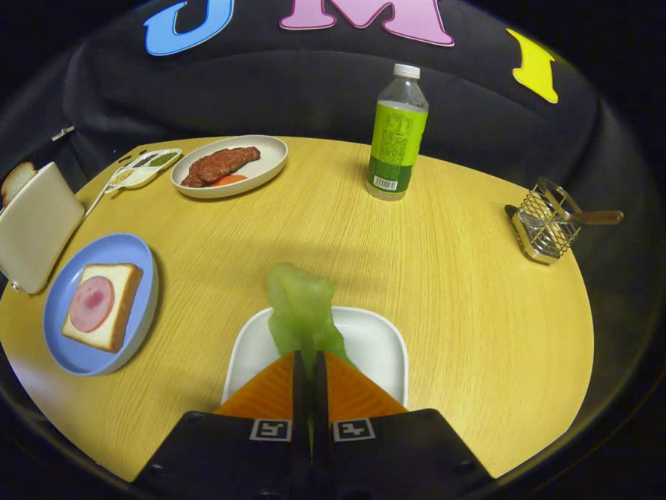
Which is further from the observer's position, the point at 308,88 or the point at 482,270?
the point at 308,88

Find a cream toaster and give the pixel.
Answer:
(33, 226)

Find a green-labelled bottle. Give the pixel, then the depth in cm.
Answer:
(397, 132), 24.9 cm

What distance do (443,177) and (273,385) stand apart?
1.485ft

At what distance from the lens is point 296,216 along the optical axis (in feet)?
1.000

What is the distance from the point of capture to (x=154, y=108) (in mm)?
451

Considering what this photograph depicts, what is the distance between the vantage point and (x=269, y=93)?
43.4 cm

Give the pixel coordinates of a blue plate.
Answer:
[70,352]

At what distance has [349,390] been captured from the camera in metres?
0.094

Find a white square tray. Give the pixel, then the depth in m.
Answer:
(377, 348), 0.187 m

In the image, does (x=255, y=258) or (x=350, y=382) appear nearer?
(x=350, y=382)

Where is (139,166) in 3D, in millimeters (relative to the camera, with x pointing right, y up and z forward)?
(-430, 229, 391)

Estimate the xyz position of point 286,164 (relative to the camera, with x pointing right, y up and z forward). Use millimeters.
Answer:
(-80, 176, 405)

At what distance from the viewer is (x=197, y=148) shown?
474 millimetres

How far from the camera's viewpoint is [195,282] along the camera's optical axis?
225mm

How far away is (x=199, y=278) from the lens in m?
0.230

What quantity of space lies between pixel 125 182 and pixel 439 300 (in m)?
0.590

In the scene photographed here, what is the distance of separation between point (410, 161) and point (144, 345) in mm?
390

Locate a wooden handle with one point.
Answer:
(602, 218)

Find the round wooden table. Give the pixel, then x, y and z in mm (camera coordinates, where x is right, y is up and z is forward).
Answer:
[462, 296], at (140, -55, 230)

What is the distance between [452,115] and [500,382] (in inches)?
22.11

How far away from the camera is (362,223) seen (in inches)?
11.84

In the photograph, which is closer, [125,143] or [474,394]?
[474,394]
